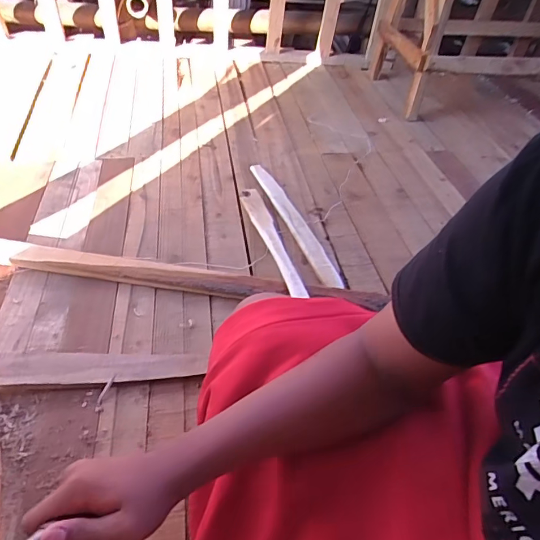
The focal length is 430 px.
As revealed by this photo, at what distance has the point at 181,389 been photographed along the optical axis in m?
0.672

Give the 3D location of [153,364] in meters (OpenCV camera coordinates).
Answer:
(-0.186, 0.152, 0.682)

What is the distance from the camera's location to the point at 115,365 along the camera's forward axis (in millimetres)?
671

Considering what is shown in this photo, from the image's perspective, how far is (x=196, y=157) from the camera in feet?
3.853

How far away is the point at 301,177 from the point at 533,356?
935mm

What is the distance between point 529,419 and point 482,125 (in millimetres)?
1426

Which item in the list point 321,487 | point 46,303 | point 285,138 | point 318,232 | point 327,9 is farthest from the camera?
point 327,9

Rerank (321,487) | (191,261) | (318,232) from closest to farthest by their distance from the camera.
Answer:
(321,487) → (191,261) → (318,232)

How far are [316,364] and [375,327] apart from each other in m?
0.074

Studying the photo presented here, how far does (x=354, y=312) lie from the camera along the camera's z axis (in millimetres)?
570

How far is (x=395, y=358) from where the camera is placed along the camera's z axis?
0.443 metres

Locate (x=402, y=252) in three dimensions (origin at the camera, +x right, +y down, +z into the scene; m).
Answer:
(0.296, -0.040, 0.954)

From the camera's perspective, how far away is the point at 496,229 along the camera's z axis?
0.281 metres

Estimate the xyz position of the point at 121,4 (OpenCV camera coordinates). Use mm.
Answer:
(-523, -935, 1499)

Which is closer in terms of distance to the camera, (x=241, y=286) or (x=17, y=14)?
(x=241, y=286)

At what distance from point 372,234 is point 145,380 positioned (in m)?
0.608

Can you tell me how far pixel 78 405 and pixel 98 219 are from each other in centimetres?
46.3

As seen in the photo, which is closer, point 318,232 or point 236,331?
point 236,331

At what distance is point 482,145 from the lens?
1380 millimetres

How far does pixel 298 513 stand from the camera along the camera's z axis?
0.434 metres

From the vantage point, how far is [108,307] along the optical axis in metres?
0.776

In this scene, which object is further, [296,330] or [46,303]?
[46,303]

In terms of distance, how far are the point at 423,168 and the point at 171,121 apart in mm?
762
